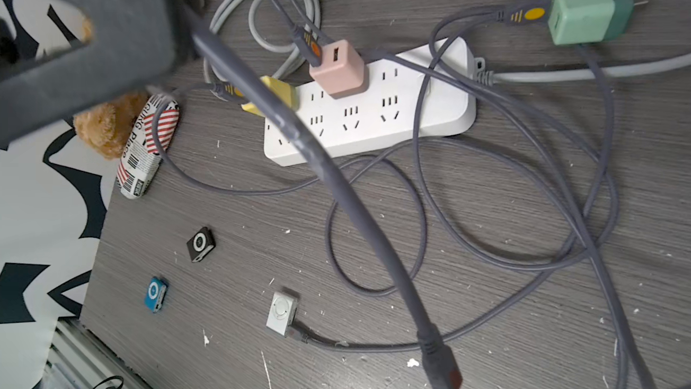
the pink charger at 340,75 range from camera (cm): 32.2
breadth of the pink charger at 340,75 (cm): 4.3
estimated depth of the power strip at 365,121 (cm): 34.4
line length the pink charger at 340,75 to the power strip at 365,121 (cm): 4.6
